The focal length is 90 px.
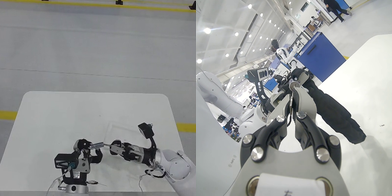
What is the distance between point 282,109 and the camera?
0.324 ft

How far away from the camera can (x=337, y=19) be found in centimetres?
440.7

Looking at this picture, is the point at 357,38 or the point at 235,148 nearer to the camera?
the point at 235,148

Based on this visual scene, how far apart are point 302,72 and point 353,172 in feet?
0.99

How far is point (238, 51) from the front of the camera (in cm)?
461.9

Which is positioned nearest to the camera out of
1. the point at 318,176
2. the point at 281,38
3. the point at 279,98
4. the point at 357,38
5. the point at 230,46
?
the point at 318,176

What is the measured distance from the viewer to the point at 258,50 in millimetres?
5429

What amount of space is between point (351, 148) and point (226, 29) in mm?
4886

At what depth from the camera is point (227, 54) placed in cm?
391.5

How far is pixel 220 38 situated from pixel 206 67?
137.1 cm

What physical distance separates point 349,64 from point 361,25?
260.9 cm

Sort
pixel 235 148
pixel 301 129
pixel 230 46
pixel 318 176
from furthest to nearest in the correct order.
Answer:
pixel 230 46 > pixel 235 148 > pixel 301 129 > pixel 318 176

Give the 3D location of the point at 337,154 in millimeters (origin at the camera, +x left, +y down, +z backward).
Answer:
(-31, 40, -65)

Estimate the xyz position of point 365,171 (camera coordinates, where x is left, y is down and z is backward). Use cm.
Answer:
(-18.5, 19.0, -22.9)

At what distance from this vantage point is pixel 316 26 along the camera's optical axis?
4.94 metres

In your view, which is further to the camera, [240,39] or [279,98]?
[240,39]

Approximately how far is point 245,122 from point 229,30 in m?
4.77

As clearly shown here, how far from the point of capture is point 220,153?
27.7 cm

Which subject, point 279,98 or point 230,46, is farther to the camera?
point 230,46

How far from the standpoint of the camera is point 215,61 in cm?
353.9

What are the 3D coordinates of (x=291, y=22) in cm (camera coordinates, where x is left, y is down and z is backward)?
(13.4, -476.6, -522.9)

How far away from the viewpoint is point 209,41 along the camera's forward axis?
2742mm

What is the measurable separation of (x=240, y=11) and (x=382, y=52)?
4837 millimetres
